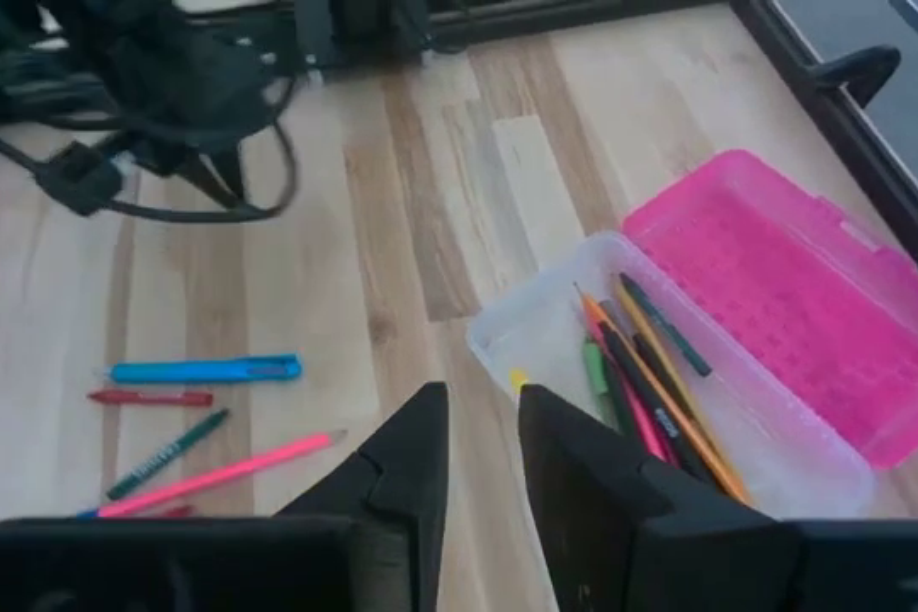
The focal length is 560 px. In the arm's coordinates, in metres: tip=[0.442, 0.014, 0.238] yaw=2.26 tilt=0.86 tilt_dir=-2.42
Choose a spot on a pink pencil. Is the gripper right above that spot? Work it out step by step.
Pink pencil: at (318, 441)
Where the gripper would land: (466, 542)
Error right in the picture ≈ -0.094 m
Error up in the picture ≈ 0.061 m
Picture right, in the arm's axes = (cos(yaw), sin(yaw)) = (cos(2.26), sin(2.26)) = (-0.636, 0.772)
Picture up, in the arm's axes = (-sin(yaw), cos(yaw)) = (-0.772, -0.636)
Move = error right × picture right + error up × picture up = -0.094 × (-0.636, 0.772) + 0.061 × (-0.772, -0.636) = (0.013, -0.111) m
Goal = tip + move = (0.442, 0.014) + (0.013, -0.111) = (0.455, -0.097) m
Distance to move = √(0.013² + (-0.111)²) = 0.112 m
Lined up (within 0.02 m)? 0.112 ≥ 0.02, so no
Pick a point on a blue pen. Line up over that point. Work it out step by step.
Blue pen: at (277, 366)
Where the gripper would land: (466, 542)
Error right in the picture ≈ -0.126 m
Error up in the picture ≈ 0.110 m
Picture right, in the arm's axes = (cos(yaw), sin(yaw)) = (cos(2.26), sin(2.26)) = (-0.636, 0.772)
Picture up, in the arm's axes = (-sin(yaw), cos(yaw)) = (-0.772, -0.636)
Move = error right × picture right + error up × picture up = -0.126 × (-0.636, 0.772) + 0.110 × (-0.772, -0.636) = (-0.005, -0.167) m
Goal = tip + move = (0.442, 0.014) + (-0.005, -0.167) = (0.437, -0.153) m
Distance to move = √((-0.005)² + (-0.167)²) = 0.167 m
Already lined up (within 0.02 m)? 0.167 ≥ 0.02, so no
